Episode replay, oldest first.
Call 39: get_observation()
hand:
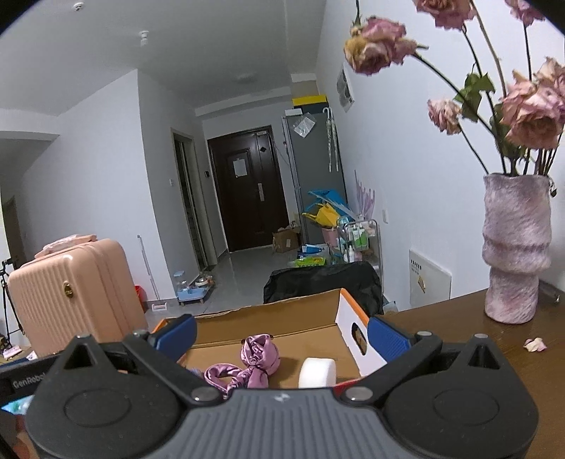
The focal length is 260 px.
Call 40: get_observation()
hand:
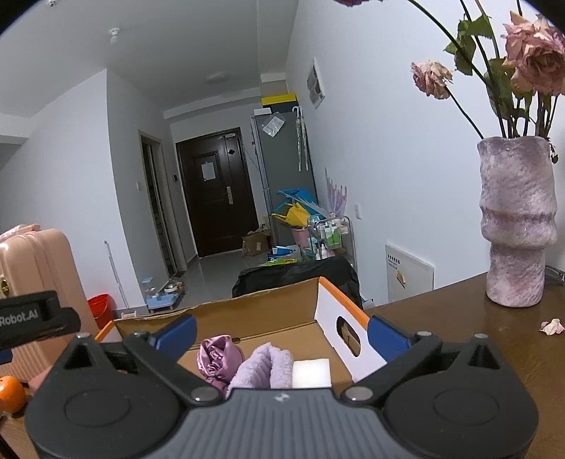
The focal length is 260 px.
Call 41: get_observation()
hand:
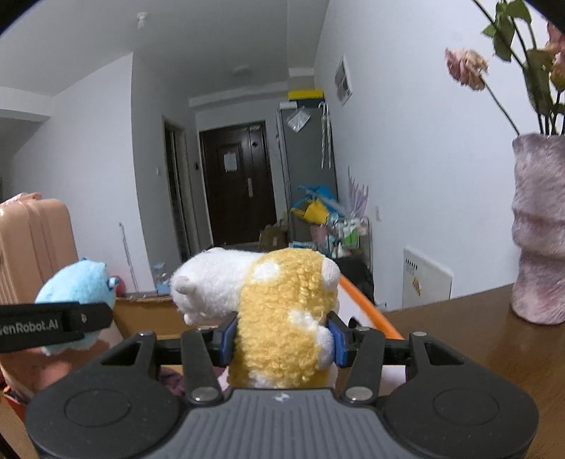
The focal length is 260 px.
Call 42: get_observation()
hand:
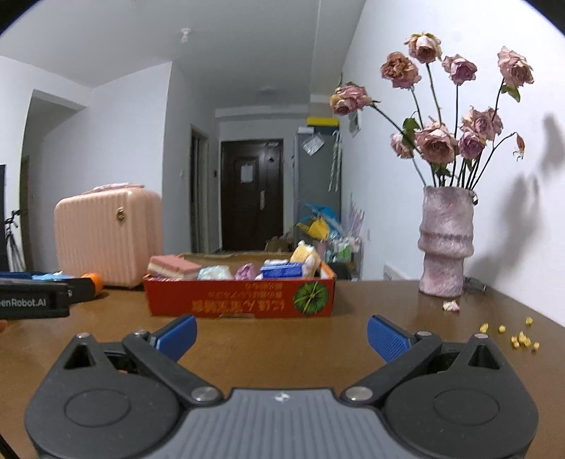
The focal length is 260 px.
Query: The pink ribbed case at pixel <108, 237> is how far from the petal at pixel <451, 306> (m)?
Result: 0.8 m
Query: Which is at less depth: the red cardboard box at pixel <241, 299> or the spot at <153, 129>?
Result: The red cardboard box at pixel <241, 299>
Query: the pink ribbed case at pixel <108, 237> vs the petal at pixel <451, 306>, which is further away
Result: The pink ribbed case
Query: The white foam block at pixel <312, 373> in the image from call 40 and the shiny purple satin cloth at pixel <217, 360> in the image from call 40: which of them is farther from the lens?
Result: The shiny purple satin cloth
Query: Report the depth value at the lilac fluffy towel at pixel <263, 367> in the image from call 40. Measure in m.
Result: 0.2 m
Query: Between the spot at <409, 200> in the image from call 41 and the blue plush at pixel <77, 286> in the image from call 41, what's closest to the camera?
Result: The blue plush at pixel <77, 286> in the image from call 41
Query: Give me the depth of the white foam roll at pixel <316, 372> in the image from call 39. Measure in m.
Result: 0.3 m
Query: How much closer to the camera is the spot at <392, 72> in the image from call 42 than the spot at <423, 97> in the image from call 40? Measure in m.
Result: 0.3 m
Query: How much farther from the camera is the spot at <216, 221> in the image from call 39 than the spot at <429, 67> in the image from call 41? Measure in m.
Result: 3.8 m
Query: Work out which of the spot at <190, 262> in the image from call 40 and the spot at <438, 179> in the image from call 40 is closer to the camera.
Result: The spot at <438, 179> in the image from call 40
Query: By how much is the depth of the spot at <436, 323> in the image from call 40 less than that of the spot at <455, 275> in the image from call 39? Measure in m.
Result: 0.6 m
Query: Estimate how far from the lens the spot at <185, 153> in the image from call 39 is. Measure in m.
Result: 3.6 m
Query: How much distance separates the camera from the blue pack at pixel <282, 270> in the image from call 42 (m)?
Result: 0.5 m
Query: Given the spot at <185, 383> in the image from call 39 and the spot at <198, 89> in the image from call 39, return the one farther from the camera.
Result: The spot at <198, 89> in the image from call 39
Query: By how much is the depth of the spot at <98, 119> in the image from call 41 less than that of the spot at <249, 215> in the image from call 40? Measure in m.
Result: 2.5 m
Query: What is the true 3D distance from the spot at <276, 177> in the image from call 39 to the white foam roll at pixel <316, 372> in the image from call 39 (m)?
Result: 4.5 m
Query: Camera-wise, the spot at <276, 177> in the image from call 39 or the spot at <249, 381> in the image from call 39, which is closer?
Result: The spot at <249, 381> in the image from call 39
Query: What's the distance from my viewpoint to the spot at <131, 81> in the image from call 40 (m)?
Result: 2.3 m
